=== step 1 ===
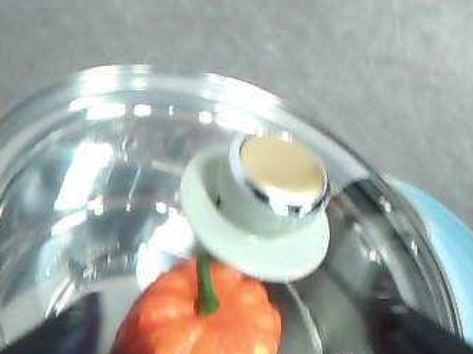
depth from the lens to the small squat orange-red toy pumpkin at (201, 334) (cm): 30.6
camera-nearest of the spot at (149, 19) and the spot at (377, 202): spot at (377, 202)
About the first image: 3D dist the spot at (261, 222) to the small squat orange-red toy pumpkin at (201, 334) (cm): 7.7
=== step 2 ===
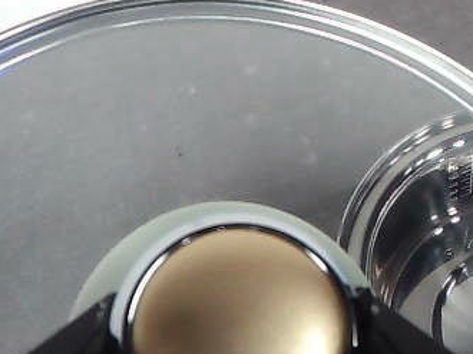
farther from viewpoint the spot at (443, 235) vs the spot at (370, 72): spot at (370, 72)
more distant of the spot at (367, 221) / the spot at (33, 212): spot at (33, 212)
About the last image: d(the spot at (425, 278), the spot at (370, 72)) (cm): 27.3
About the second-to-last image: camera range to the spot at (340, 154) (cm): 38.1
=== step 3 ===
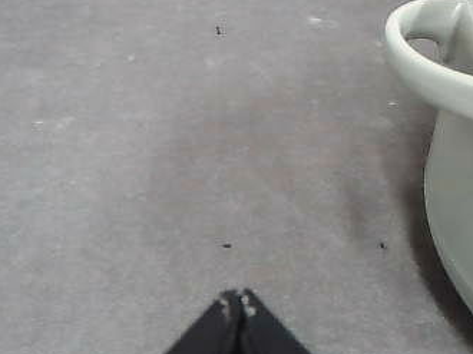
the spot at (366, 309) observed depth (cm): 27.6
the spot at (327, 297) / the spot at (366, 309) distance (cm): 1.7
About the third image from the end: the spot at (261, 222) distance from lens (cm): 26.1
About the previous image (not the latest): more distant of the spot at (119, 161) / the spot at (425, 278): spot at (119, 161)
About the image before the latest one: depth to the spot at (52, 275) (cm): 59.3
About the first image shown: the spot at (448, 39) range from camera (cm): 89.6
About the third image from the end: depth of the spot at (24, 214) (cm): 31.2
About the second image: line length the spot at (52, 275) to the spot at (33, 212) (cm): 8.4
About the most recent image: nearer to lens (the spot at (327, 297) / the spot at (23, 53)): spot at (327, 297)
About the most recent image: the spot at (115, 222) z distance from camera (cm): 32.8
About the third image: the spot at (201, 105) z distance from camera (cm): 41.9
